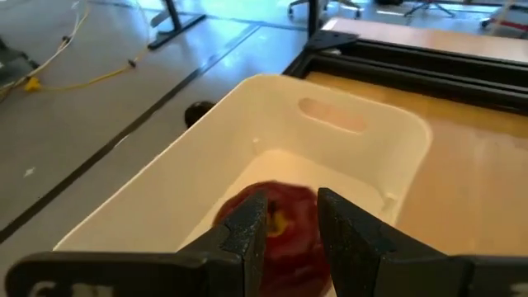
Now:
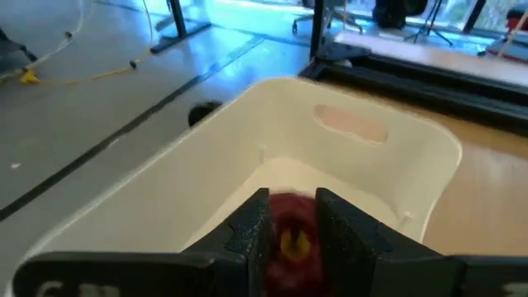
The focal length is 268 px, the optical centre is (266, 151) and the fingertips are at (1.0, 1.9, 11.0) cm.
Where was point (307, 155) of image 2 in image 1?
[296, 146]
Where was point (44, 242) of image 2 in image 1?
[57, 246]
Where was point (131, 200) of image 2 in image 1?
[133, 202]
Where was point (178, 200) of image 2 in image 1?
[177, 198]
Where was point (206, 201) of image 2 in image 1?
[204, 196]
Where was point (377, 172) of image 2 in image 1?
[360, 159]
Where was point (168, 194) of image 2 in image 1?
[167, 194]
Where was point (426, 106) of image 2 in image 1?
[415, 88]
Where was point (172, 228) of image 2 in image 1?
[172, 225]
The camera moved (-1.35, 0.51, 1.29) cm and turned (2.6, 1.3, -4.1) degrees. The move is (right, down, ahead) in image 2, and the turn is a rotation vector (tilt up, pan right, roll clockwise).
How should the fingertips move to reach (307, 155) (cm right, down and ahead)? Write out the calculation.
In image 1: (296, 146)
Lens distortion: small
Without the rotation = (296, 146) rotated by (-2.6, -1.3, 4.1) degrees = (290, 160)
Parallax in x = 290 - 307 = -17 px
Pixels from centre = 290 - 266 = 24 px
Depth = (focal length × move right - pixels from centre × move ahead) / parallax = (268 × (-1.35) - 24 × 1.29) / (-17) = (-361.8 - 30.96) / (-17) = -392.76 / (-17) = 23.1 cm
Right of the camera = (x - centre x) × depth / focal length = (307 - 266) × 23.1 / 268 = 3.5 cm
Down from the camera = (y - centre y) × depth / focal length = (155 - 151) × 23.1 / 268 = 0.3 cm
Offset = (right, down, depth) - fingertips = (3.5, 0.3, 23.1) - (1.0, 1.9, 11.0) = (2.5, -1.6, 12.1) cm
If I closed now, would that point be between the fingertips? no
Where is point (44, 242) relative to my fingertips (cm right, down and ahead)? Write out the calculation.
In image 1: (57, 246)
Lens distortion: small
Without the rotation = (57, 246) rotated by (-2.6, -1.3, 4.1) degrees = (37, 246)
Parallax in x = 37 - 44 = -7 px, too small to triangulate
Depth by eye ≈ 10.4 cm
Right of the camera = (x - centre x) × depth / focal length = (44 - 266) × 10.4 / 268 = -8.6 cm
Down from the camera = (y - centre y) × depth / focal length = (242 - 151) × 10.4 / 268 = 3.5 cm
Offset = (right, down, depth) - fingertips = (-8.6, 3.5, 10.4) - (1.0, 1.9, 11.0) = (-9.6, 1.6, -0.6) cm
If I closed now, would that point be between the fingertips? no
